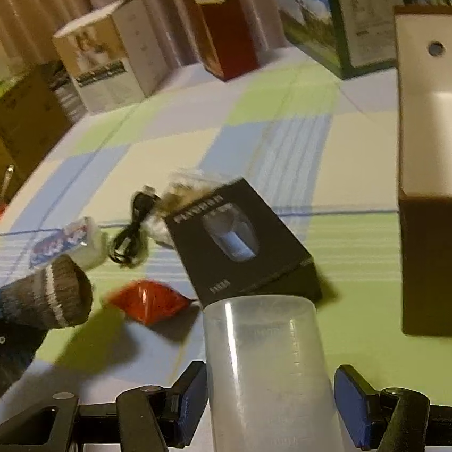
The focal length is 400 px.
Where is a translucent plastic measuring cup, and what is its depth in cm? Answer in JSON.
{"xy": [267, 382], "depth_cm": 12.3}
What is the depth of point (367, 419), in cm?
9.4
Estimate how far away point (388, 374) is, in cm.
23.8
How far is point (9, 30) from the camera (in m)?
1.33
